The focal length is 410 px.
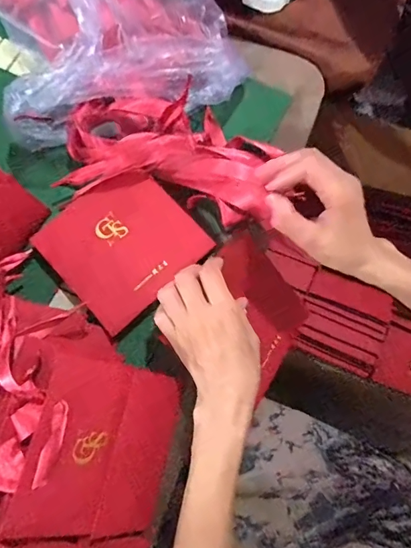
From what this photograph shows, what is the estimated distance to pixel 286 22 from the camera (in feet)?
1.708

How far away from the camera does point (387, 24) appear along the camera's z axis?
0.583m

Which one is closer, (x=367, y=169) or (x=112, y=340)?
(x=112, y=340)

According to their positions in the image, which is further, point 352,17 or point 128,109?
point 352,17

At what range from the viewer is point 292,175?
357 millimetres

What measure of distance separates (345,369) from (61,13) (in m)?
0.633

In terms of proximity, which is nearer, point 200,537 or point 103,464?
point 200,537

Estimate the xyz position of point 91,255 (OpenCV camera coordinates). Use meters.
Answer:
(-0.117, -0.019, 0.429)

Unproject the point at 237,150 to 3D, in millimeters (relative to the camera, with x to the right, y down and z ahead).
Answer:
(36, -136, 462)

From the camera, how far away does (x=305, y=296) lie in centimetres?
67.8

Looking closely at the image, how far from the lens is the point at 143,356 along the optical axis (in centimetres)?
42.0

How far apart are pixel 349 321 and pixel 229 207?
0.342m

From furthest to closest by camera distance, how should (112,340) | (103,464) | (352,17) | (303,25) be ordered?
(352,17), (303,25), (112,340), (103,464)

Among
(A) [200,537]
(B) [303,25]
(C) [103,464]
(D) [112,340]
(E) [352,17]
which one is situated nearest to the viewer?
(A) [200,537]

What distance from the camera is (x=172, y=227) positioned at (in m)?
0.436

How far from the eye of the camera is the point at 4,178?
435 mm

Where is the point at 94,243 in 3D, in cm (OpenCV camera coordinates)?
(-11.4, -3.1, 43.4)

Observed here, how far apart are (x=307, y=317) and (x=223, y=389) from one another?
0.368m

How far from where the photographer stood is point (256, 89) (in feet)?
1.607

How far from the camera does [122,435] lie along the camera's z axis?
363 millimetres

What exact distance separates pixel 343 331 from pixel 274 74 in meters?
0.398

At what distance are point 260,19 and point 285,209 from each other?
300 mm

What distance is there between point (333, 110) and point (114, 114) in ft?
1.155
